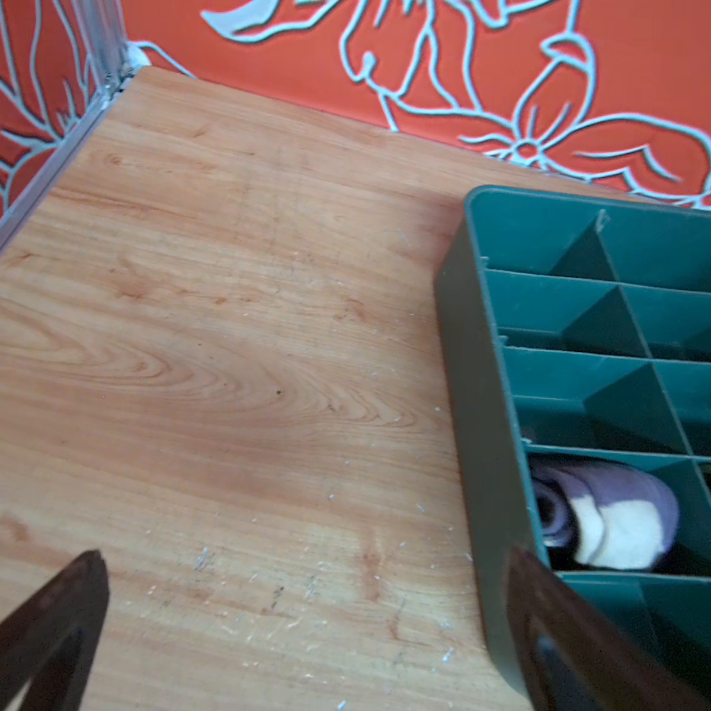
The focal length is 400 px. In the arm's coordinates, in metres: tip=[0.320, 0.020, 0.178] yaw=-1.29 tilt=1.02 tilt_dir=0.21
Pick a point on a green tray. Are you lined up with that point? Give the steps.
Green tray: pixel (633, 339)
Spot straight below the gripper: (263, 593)
Gap right in the picture: about 0.249 m
Gap up in the picture: about 0.139 m
Picture right, in the arm's axes = (cos(yaw), sin(yaw)) = (cos(-1.29), sin(-1.29)) = (0.277, -0.961)
Picture up, in the arm's axes = (-sin(yaw), cos(yaw)) = (0.961, 0.277)
Move = gap right * picture right + gap up * picture up = 0.249 * (0.277, -0.961) + 0.139 * (0.961, 0.277) = (0.203, -0.201) m
New position = tip + move = (0.320, 0.020) + (0.203, -0.201) = (0.523, -0.181) m
Distance to move = sqrt(0.203^2 + (-0.201)^2) = 0.286 m
Lined up (within 0.02 m)? 0.286 >= 0.02, so no
